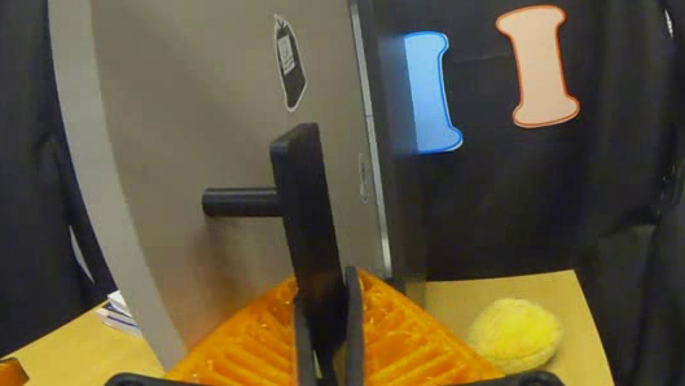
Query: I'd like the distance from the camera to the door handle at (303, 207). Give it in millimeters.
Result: The depth is 112 mm.
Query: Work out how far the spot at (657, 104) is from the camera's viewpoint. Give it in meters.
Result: Roughly 0.752 m from the viewpoint.
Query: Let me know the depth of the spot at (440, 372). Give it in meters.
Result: 0.092 m from the camera.
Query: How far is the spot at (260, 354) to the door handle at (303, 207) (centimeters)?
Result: 4.7 cm or so.
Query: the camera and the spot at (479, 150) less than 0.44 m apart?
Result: no
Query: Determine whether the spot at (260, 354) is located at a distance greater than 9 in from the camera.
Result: no
